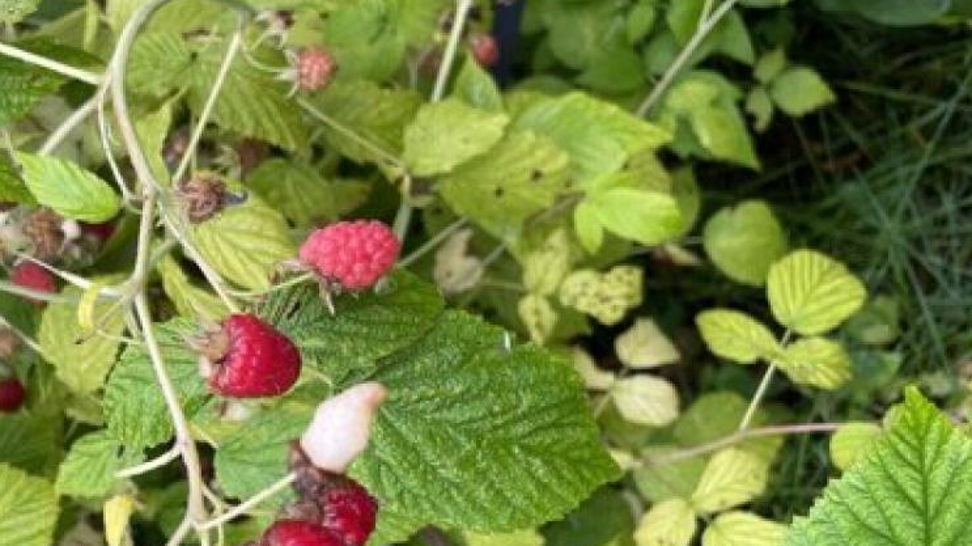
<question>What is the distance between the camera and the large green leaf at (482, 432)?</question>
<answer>It's 13.2 inches away.</answer>
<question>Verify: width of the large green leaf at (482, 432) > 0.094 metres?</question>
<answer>No.</answer>
